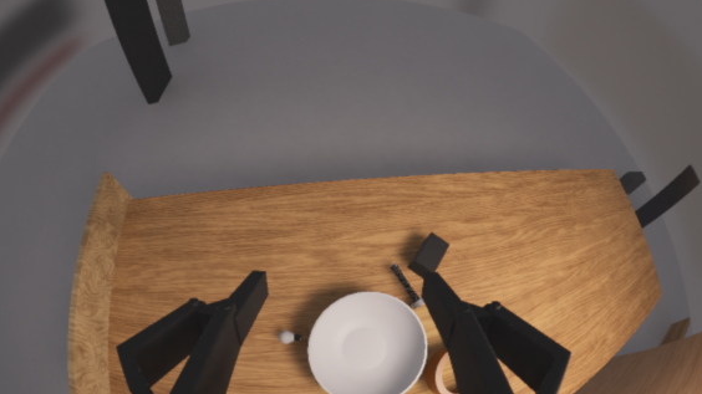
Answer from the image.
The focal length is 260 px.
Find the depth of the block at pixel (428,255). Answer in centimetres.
44 centimetres from the camera.
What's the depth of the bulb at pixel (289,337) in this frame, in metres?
Its depth is about 0.37 metres.
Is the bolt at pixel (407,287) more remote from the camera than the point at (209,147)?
no
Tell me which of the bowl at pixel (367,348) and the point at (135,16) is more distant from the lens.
The point at (135,16) is further.
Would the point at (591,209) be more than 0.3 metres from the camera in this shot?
yes
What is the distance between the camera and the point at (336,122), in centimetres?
Depth: 165 centimetres.
